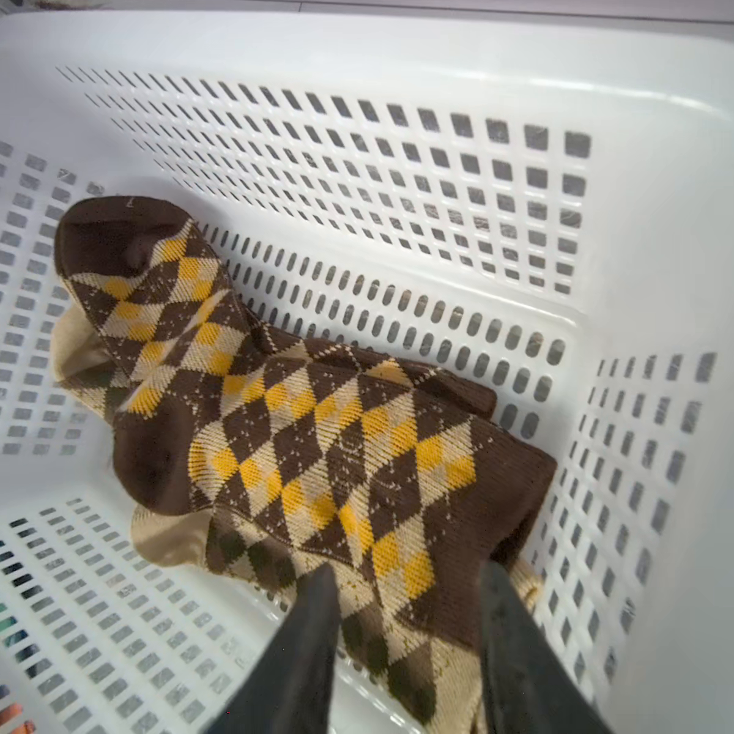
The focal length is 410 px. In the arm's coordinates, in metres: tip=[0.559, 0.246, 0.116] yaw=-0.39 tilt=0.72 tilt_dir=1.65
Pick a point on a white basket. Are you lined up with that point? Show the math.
White basket: at (574, 212)
Spot straight below the gripper: (472, 528)
Error right in the picture ≈ 0.041 m
Error up in the picture ≈ 0.092 m
Picture right, in the arm's axes = (cos(yaw), sin(yaw)) = (cos(-0.39), sin(-0.39)) = (0.925, -0.380)
Picture up, in the arm's axes = (-sin(yaw), cos(yaw)) = (0.380, 0.925)
Move = error right × picture right + error up × picture up = 0.041 × (0.925, -0.380) + 0.092 × (0.380, 0.925) = (0.073, 0.070) m
Goal = tip + move = (0.559, 0.246) + (0.073, 0.070) = (0.632, 0.316) m
Length of the move = √(0.073² + 0.070²) = 0.101 m
Lined up (within 0.02 m)? 0.101 ≥ 0.02, so no
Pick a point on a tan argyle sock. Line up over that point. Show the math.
Tan argyle sock: at (337, 452)
Spot straight below the gripper: (472, 528)
Error right in the picture ≈ -0.061 m
Error up in the picture ≈ 0.025 m
Picture right, in the arm's axes = (cos(yaw), sin(yaw)) = (cos(-0.39), sin(-0.39)) = (0.925, -0.380)
Picture up, in the arm's axes = (-sin(yaw), cos(yaw)) = (0.380, 0.925)
Move = error right × picture right + error up × picture up = -0.061 × (0.925, -0.380) + 0.025 × (0.380, 0.925) = (-0.047, 0.046) m
Goal = tip + move = (0.559, 0.246) + (-0.047, 0.046) = (0.512, 0.292) m
Length of the move = √((-0.047)² + 0.046²) = 0.066 m
Lined up before moving (within 0.02 m)? 0.066 ≥ 0.02, so no
